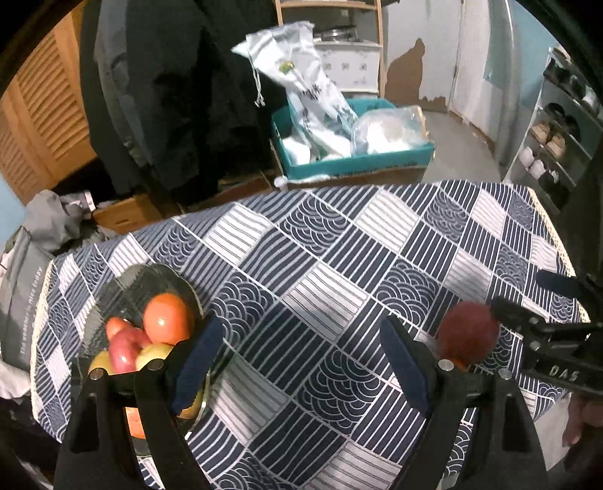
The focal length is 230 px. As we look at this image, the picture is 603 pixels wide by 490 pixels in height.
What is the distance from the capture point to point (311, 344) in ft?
0.732

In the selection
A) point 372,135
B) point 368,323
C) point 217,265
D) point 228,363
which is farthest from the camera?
point 372,135

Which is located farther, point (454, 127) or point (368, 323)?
point (454, 127)

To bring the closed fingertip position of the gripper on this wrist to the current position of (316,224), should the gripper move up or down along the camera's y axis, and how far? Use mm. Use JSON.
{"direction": "up", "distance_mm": 74}

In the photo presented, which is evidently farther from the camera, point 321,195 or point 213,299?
point 321,195

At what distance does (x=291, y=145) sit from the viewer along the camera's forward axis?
0.499 metres

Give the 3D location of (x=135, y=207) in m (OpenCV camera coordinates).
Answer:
(-0.577, -0.165, 0.653)

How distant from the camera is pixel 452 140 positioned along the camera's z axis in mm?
1087

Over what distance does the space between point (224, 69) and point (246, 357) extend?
1.746ft

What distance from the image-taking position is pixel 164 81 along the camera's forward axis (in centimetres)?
28.5

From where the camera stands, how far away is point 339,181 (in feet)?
1.495

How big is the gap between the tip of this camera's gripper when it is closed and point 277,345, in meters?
0.105

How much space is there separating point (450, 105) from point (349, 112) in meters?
1.499

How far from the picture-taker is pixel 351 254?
286 millimetres

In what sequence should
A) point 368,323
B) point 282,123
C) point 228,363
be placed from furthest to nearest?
point 282,123
point 368,323
point 228,363

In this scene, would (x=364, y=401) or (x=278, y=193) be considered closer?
(x=364, y=401)

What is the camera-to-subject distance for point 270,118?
49.9 cm

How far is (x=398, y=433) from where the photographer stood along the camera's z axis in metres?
0.165

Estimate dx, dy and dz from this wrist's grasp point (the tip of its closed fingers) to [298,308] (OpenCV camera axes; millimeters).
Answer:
(-1, 22, 110)

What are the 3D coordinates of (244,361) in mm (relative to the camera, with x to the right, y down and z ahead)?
(-56, 107, 210)

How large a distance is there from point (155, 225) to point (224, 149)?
0.311 meters

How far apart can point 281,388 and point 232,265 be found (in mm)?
156

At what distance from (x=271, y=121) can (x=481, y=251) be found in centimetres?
52.5

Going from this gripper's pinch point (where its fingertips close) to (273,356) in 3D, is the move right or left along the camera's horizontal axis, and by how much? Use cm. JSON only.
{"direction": "left", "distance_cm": 2.5}

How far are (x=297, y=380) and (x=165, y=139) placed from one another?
0.493 metres

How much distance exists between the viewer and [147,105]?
12.01 inches

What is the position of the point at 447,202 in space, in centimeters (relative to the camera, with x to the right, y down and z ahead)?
(23.7, -8.2, 31.0)
